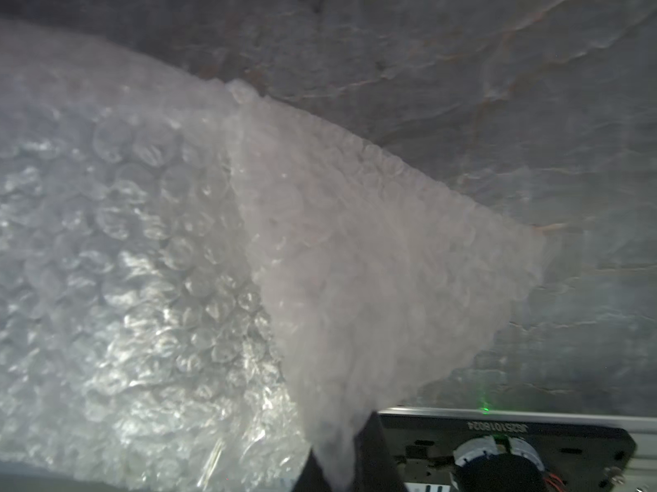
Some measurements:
the spot at pixel x=648, y=378 vs the spot at pixel x=416, y=469, which is further away
1) the spot at pixel x=648, y=378
2) the spot at pixel x=416, y=469
2

Please report the distance between the lens and the spot at pixel x=509, y=419.
1) 20.6 centimetres
2) 12.5 centimetres
1

Work out how far the spot at pixel x=579, y=36 is from the camera's viewpoint.
1) 11.0 centimetres
2) 21.3 centimetres
1

From where the camera sits, does the spot at pixel x=601, y=420 lie nearer than the spot at pixel x=607, y=57?
1) Yes
2) No
2

In this image, is the spot at pixel x=544, y=298 over 30 centimetres away from the camera?
1) Yes
2) No
2

Can you estimate how far the spot at pixel x=509, y=419 is from the spot at pixel x=544, y=298?
1) 18.6 centimetres
2) 5.8 centimetres
3) 10.4 centimetres
4) 3.3 centimetres
3

